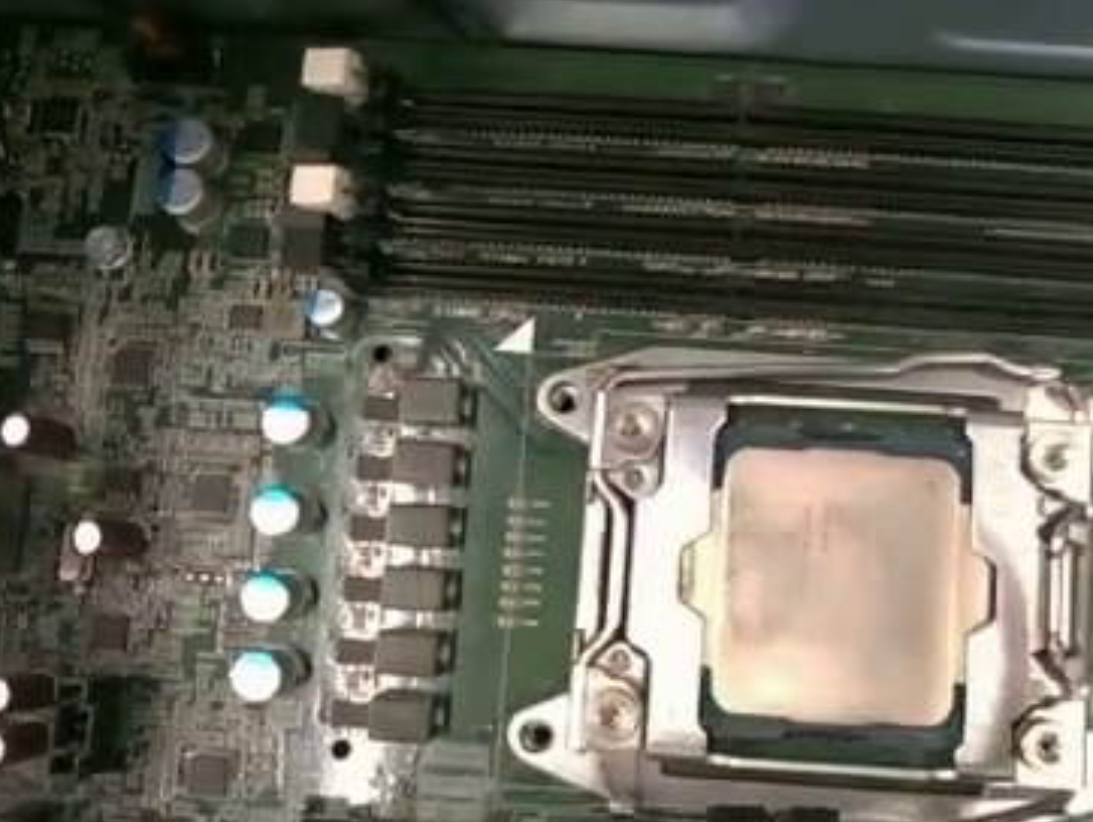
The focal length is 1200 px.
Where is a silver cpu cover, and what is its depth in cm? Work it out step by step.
Position in the image: (837, 545)
Edge pixels: (580, 576), (1081, 594)
Span in pixels = √((1081 - 580)² + (594 - 576)²) = 501 px
Real span ≈ 8.1 cm
Depth = focal length × real span / span in pixels = 1200 × 8.1 / 501 = 19.4 cm
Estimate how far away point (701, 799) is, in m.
0.192
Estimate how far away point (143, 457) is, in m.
0.202
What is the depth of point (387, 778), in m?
0.195
